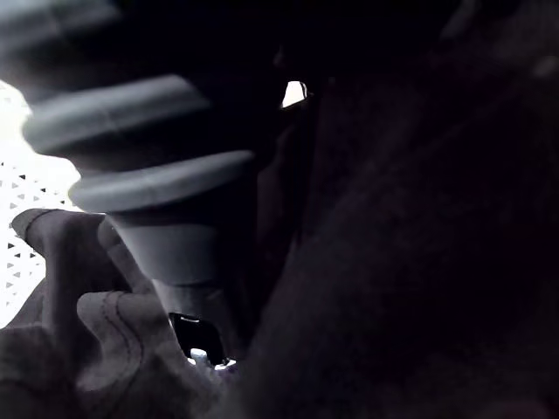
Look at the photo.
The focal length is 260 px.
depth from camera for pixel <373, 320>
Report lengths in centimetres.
I'd estimate 5.6 centimetres.

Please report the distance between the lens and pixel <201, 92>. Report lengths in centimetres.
Approximately 4.2 centimetres.

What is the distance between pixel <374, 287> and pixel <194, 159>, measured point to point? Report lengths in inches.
Best guess: 1.8 inches.

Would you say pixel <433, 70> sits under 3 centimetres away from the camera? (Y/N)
N

